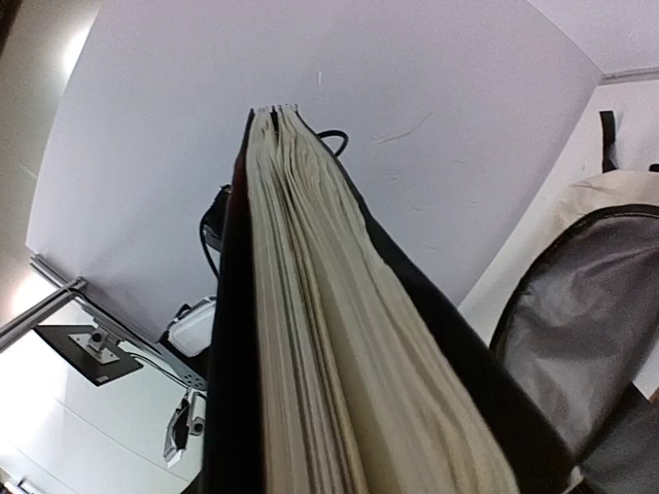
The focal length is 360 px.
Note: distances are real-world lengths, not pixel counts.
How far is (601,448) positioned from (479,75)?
1.979ft

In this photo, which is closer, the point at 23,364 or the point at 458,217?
the point at 458,217

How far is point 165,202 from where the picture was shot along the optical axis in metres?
0.655

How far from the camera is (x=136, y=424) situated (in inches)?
54.72

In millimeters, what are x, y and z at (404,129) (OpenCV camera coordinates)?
(146, -210, 596)

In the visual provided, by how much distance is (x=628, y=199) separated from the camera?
0.279 m

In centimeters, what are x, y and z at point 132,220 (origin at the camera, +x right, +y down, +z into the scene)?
(-39.8, -5.6, 67.2)

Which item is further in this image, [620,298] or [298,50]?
[298,50]

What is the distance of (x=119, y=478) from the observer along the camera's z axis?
62.43 inches

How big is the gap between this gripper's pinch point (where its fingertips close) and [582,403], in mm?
276

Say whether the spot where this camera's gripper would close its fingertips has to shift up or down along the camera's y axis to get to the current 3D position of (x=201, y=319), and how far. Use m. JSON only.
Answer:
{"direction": "down", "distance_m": 0.049}

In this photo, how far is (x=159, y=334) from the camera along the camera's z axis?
75.3 centimetres

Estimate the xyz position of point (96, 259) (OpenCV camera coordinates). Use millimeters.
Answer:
(-521, 28, 707)

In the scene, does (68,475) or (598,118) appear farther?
(68,475)

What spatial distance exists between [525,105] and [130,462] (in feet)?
7.416

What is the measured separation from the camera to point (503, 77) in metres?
0.551

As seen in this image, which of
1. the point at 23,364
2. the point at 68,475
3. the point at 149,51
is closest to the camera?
the point at 149,51

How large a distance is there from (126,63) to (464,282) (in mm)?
814

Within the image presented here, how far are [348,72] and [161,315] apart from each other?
2.092 ft

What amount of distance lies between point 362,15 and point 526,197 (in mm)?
460

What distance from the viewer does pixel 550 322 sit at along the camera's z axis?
0.296 m

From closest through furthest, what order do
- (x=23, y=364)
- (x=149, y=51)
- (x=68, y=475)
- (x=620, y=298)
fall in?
(x=620, y=298)
(x=149, y=51)
(x=23, y=364)
(x=68, y=475)

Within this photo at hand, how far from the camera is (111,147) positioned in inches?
24.59

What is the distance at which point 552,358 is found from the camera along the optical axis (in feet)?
0.886

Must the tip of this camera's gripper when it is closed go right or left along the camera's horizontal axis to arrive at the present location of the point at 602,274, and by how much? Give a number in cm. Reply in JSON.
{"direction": "right", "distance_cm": 25.0}

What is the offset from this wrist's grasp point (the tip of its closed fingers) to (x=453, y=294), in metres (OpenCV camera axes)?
(0.264, 0.045, 0.588)
